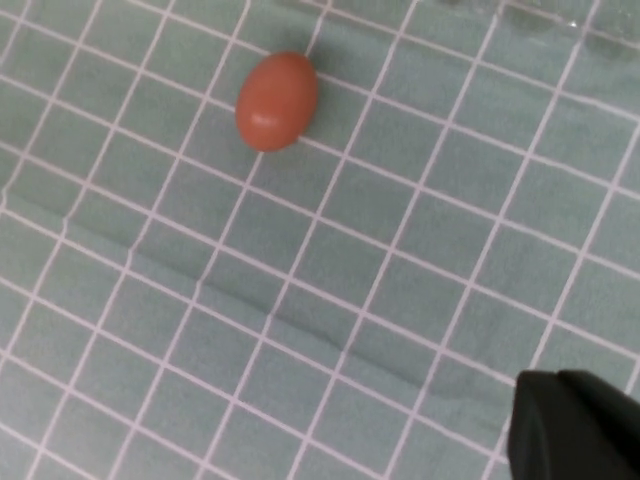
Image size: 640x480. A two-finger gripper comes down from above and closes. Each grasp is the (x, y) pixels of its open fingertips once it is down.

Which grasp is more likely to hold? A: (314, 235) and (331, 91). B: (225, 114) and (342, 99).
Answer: B

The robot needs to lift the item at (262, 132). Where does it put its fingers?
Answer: [[230, 109], [338, 110]]

